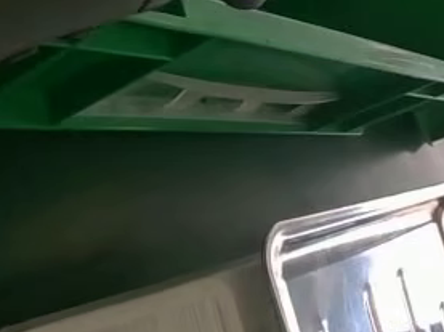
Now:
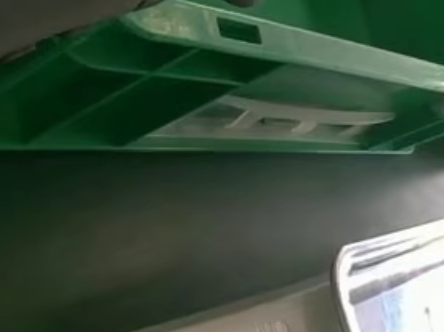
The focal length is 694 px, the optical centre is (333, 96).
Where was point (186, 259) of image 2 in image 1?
[123, 239]
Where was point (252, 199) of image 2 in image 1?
[194, 180]
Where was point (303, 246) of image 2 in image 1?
[243, 224]
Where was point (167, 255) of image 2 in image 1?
[102, 235]
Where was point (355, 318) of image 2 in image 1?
[287, 294]
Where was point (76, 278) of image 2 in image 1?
[3, 258]
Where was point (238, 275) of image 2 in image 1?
[177, 255]
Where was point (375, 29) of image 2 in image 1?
[326, 11]
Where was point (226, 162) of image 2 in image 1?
[167, 142]
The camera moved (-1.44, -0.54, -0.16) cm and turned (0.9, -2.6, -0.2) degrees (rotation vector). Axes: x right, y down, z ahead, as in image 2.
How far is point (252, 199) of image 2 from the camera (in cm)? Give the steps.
In image 1: (194, 180)
Lens distortion: small
With the camera's turn undone = (194, 180) rotated by (-0.9, 2.6, 0.2) degrees = (226, 190)
Disparity in x = 226 - 252 = -26 px
Pixels from centre = 226 - 333 = -107 px
Depth = (focal length * move right - pixels from centre * move ahead) / disparity = (694 * (-1.44) - (-107) * (-0.16)) / (-26) = (-999.36 - 17.12) / (-26) = -1016.48 / (-26) = 39.1 cm
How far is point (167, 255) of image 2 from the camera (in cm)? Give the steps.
In image 1: (102, 235)
Lens distortion: small
With the camera's turn undone = (102, 235) rotated by (-0.9, 2.6, 0.2) degrees = (135, 244)
Disparity in x = 135 - 167 = -32 px
Pixels from centre = 135 - 333 = -198 px
Depth = (focal length * move right - pixels from centre * move ahead) / disparity = (694 * (-1.44) - (-198) * (-0.16)) / (-32) = (-999.36 - 31.68) / (-32) = -1031.04 / (-32) = 32.2 cm
